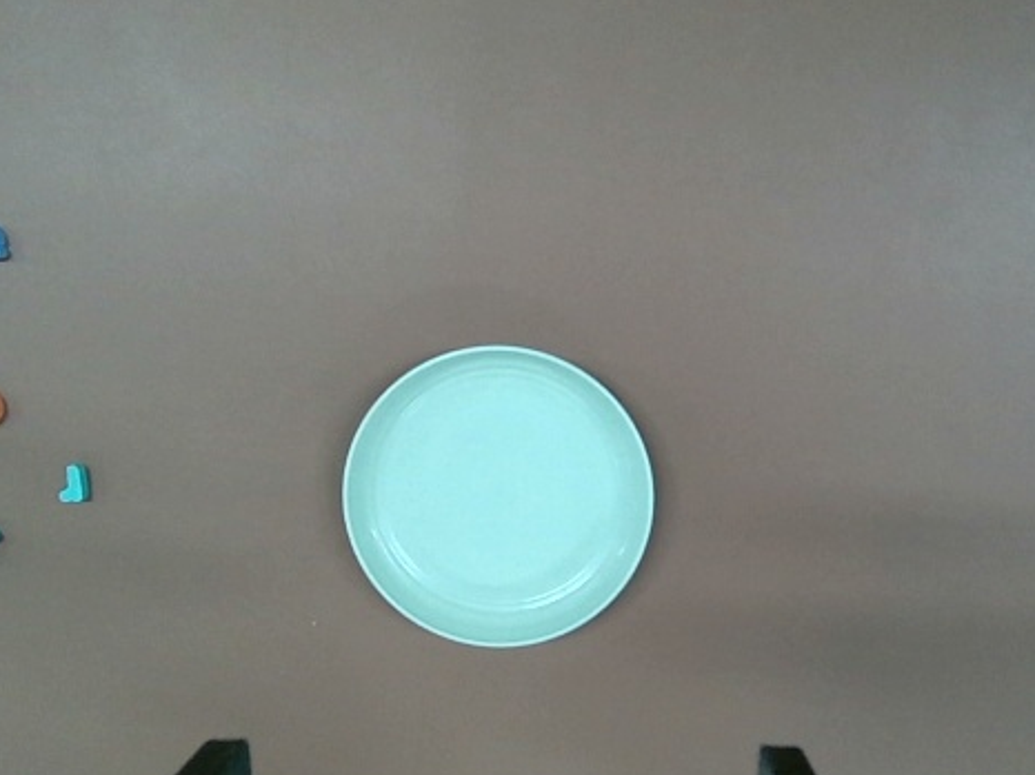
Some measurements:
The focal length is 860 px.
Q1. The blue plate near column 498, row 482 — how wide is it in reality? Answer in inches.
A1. 7.8 inches

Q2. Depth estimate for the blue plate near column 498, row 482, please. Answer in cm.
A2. 56.8 centimeters

